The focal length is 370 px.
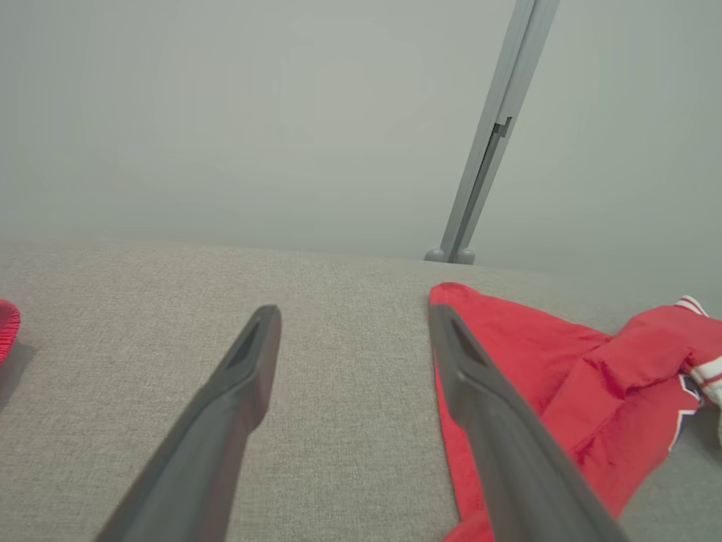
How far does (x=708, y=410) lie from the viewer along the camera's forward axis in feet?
0.924

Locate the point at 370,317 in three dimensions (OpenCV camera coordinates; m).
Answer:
(0.008, 0.040, 0.323)

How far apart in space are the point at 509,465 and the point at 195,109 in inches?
25.31

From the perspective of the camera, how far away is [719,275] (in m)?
0.903

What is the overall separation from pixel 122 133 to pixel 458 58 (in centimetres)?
52.7

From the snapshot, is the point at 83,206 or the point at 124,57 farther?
the point at 83,206

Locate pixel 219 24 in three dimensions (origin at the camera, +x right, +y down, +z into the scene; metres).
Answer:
(-0.194, -0.338, 0.522)

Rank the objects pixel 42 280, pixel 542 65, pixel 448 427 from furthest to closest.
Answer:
pixel 542 65 → pixel 42 280 → pixel 448 427

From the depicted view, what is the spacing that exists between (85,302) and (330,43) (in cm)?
47.3

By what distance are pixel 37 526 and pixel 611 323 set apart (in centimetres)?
47.5

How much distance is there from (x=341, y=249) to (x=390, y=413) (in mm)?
515

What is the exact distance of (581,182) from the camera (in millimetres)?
734

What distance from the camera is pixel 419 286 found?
392 mm

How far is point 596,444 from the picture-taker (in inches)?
8.35

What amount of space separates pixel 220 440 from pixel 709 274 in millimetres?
1217

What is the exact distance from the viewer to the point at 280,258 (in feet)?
1.309

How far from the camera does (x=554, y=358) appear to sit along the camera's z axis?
296 mm

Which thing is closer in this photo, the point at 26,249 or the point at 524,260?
the point at 26,249

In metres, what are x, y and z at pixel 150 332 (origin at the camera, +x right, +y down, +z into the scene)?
(-0.153, 0.045, 0.270)

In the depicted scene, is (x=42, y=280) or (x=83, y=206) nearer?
(x=42, y=280)

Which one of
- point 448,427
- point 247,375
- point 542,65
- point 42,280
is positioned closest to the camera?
point 247,375

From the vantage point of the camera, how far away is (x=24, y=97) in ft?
1.731

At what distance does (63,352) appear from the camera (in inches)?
9.58
